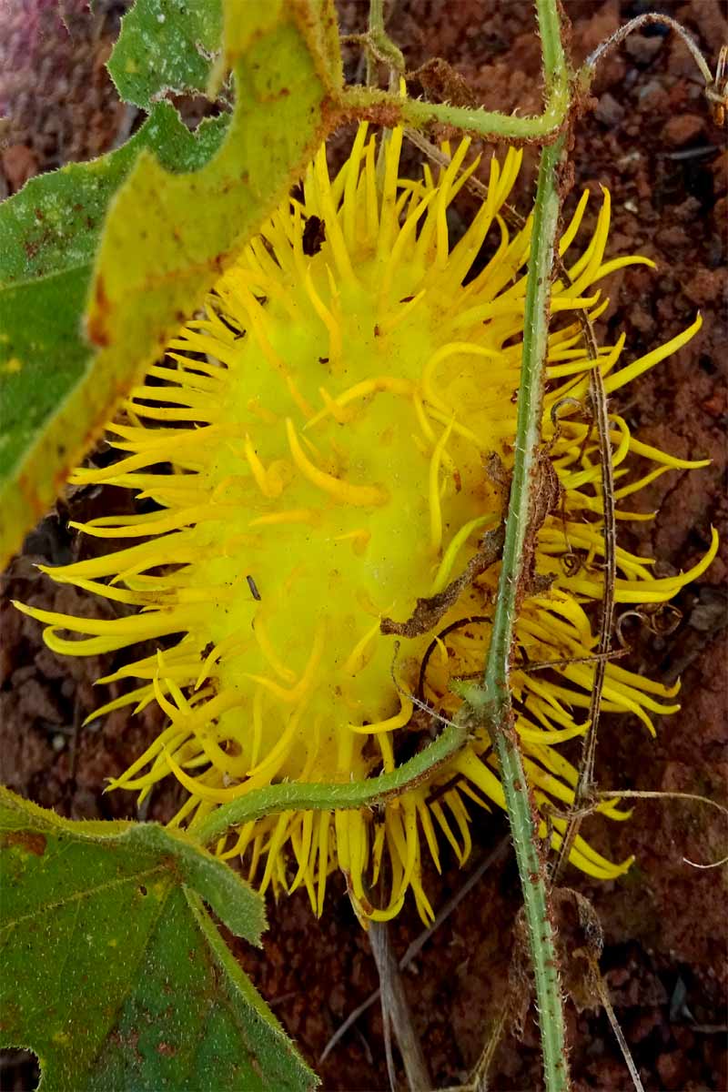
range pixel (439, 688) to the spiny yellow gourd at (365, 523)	1.6 cm.
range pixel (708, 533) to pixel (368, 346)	5.0 cm.
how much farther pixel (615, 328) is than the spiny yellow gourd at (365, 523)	4.4 cm.
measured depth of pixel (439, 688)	12.8 cm.
